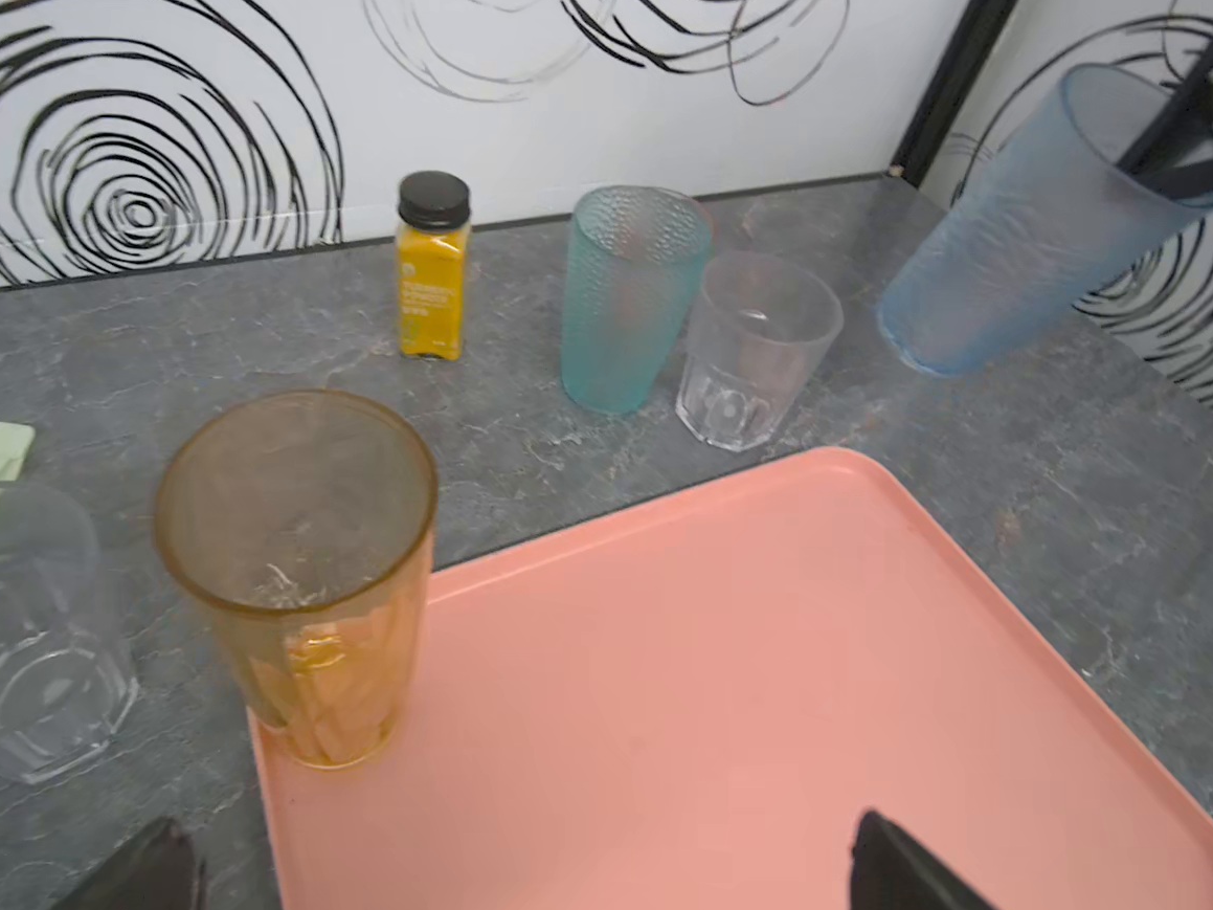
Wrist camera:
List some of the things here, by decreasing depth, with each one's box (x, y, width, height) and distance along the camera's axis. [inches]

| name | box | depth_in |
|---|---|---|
| clear plastic cup | [676, 251, 168, 200] | 17.5 |
| yellow bottle | [396, 171, 75, 189] | 16.1 |

